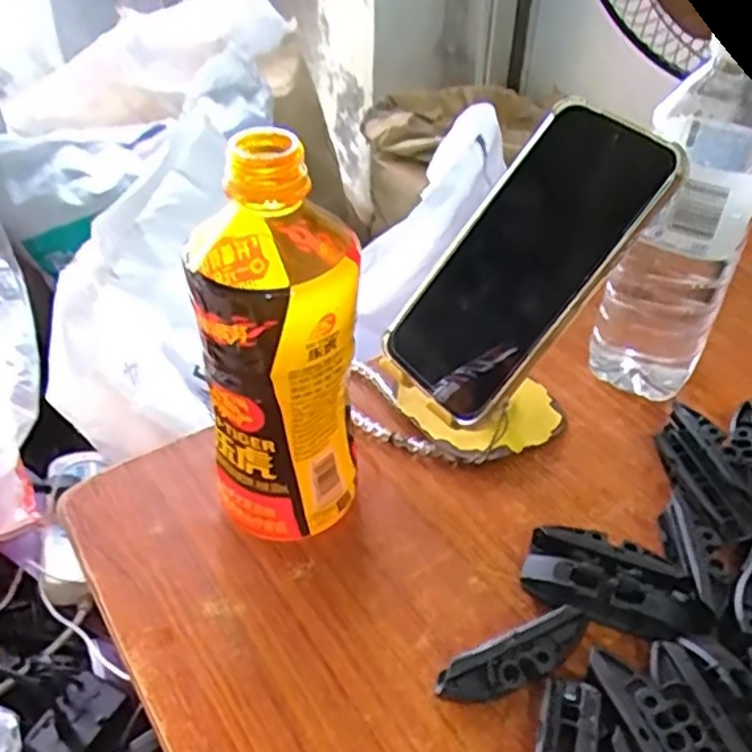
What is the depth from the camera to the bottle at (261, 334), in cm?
33.4
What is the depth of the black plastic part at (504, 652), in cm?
30.9
